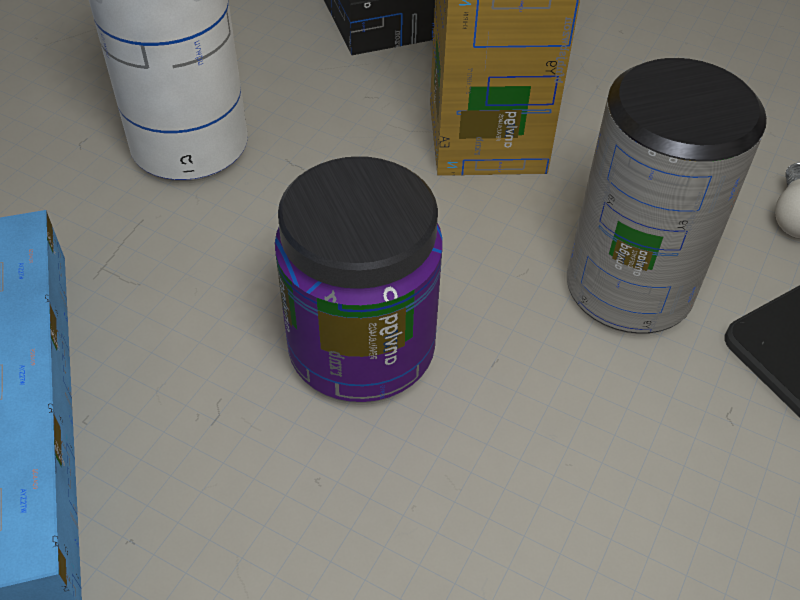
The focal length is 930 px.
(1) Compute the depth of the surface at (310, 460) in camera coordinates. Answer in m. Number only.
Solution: 0.415
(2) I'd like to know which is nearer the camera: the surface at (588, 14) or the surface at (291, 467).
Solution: surface at (291, 467)
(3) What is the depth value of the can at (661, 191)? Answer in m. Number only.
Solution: 0.387
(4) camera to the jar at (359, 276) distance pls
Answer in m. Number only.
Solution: 0.365
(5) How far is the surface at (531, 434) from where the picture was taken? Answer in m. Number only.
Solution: 0.425
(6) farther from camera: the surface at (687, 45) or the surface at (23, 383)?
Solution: surface at (687, 45)
